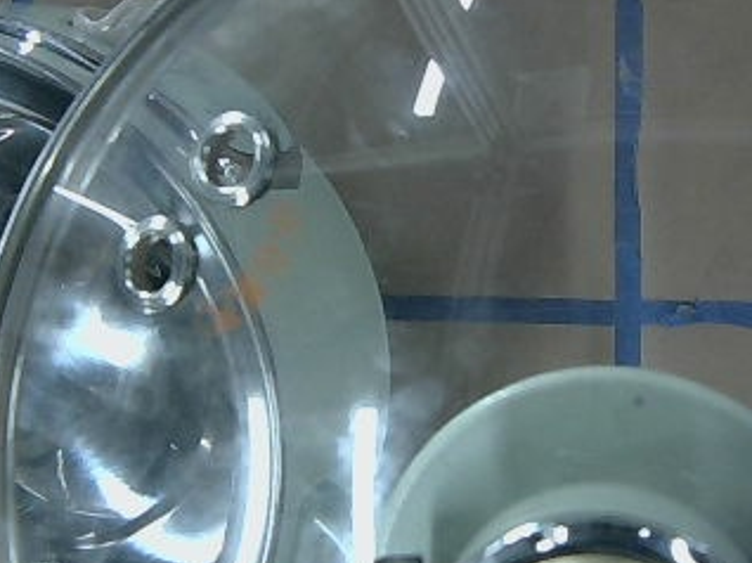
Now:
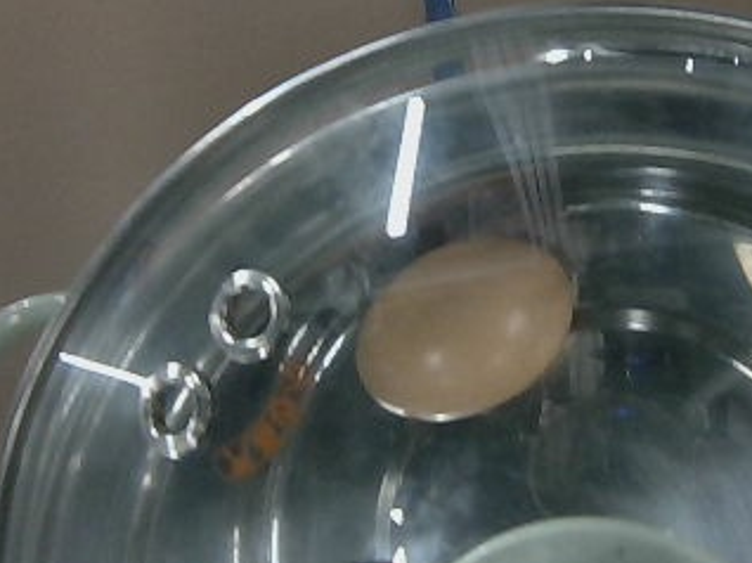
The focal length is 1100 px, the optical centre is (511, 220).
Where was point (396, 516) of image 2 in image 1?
out of view
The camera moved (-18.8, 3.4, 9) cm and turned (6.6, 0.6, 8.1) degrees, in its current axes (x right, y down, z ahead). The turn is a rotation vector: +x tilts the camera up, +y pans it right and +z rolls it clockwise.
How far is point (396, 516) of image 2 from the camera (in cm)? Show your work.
Match in image 1: out of view, so can't triangulate
Estimated depth: about 29.8 cm
